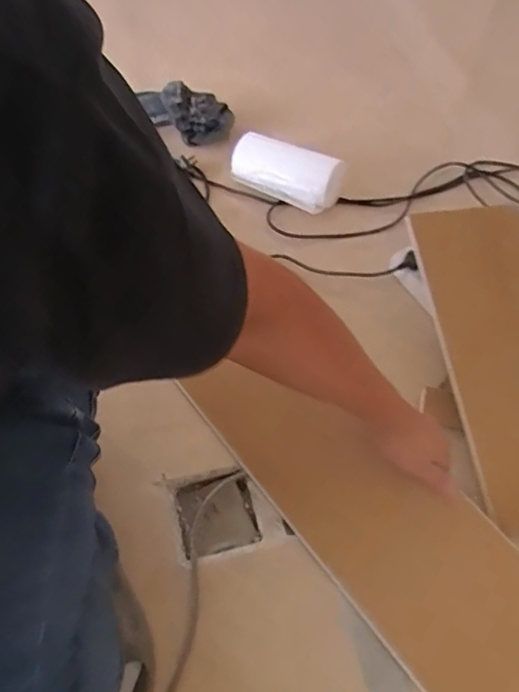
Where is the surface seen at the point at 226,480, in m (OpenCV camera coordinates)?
(-0.046, 0.184, 0.753)

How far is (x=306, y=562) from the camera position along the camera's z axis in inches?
26.57

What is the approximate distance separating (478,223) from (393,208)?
18.5cm

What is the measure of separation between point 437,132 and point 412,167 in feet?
0.323

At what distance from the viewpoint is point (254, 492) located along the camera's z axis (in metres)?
0.724

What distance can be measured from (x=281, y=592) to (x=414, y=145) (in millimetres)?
1092

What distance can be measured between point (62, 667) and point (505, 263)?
80.3 centimetres

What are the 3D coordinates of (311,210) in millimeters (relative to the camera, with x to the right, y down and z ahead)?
(91, -235, 981)

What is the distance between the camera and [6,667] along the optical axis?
256 mm

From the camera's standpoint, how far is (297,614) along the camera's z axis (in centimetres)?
63.8

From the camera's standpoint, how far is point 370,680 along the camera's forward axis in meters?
0.596

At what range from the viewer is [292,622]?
0.633 m

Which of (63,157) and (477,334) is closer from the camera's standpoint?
(63,157)

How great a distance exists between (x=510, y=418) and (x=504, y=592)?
28.2cm

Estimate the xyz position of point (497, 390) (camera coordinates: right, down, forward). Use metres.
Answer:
(0.359, 0.067, 0.839)

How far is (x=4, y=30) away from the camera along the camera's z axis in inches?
7.15

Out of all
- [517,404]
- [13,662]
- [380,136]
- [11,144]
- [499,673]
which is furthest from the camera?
[380,136]

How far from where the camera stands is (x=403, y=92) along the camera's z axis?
138.6cm

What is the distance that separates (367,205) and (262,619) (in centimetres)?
71.2

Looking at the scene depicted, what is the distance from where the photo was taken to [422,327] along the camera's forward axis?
0.859 meters

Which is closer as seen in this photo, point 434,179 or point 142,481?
point 142,481

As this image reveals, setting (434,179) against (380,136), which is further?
(380,136)

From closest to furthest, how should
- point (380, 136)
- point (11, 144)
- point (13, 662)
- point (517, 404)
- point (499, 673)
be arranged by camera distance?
point (11, 144), point (13, 662), point (499, 673), point (517, 404), point (380, 136)
